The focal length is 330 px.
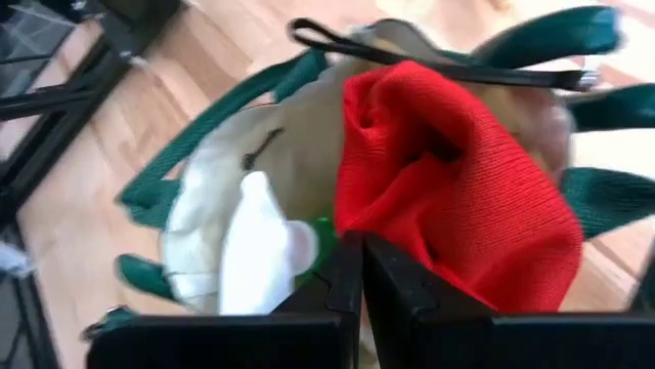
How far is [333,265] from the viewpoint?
77mm

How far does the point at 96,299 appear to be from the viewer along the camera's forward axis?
392 mm

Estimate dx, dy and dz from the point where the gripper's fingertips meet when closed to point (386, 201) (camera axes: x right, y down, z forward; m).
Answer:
(0.008, -0.012, 0.012)

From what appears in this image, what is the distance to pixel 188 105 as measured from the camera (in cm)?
39.4

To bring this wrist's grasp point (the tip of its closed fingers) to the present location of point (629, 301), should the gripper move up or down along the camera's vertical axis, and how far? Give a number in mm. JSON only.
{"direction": "down", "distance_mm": 52}

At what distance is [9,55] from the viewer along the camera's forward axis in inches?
79.93

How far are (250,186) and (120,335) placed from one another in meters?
0.127

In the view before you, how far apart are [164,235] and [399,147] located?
0.122 m

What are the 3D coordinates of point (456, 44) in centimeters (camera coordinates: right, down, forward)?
(10.2, -11.7, 27.5)

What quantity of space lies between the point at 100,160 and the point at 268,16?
297 mm

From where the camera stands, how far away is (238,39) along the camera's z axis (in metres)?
0.381

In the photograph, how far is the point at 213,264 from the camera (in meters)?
0.170

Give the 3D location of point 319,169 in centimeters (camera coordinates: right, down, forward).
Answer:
(-0.8, -0.9, 19.2)

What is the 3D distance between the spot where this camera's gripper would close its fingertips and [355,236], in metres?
0.012

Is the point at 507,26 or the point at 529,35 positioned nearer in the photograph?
the point at 529,35

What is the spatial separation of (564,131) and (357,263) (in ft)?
0.271

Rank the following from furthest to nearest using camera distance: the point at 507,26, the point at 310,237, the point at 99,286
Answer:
the point at 99,286, the point at 507,26, the point at 310,237

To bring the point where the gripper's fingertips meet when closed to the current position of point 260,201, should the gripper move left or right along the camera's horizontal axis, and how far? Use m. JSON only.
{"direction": "left", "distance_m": 0.046}

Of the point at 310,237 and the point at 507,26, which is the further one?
the point at 507,26

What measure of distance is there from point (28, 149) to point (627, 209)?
0.682 metres

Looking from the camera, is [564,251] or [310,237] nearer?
[564,251]

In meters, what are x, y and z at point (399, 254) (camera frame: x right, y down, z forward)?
(0.017, 0.018, 0.084)

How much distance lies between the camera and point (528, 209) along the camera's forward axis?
0.323ft

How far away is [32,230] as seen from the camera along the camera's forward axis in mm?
476

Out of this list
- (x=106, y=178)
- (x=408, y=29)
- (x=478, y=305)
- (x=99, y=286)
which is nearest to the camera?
(x=478, y=305)

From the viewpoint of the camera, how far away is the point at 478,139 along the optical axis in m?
0.103

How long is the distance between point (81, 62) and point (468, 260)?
588 mm
